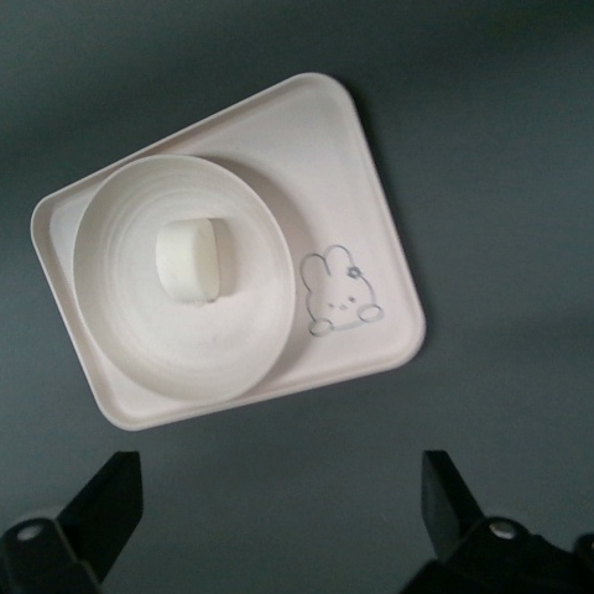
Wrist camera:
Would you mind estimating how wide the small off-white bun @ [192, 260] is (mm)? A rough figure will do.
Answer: roughly 47mm
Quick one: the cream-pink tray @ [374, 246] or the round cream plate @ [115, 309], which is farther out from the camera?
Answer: the round cream plate
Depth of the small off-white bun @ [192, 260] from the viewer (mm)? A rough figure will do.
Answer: roughly 351mm
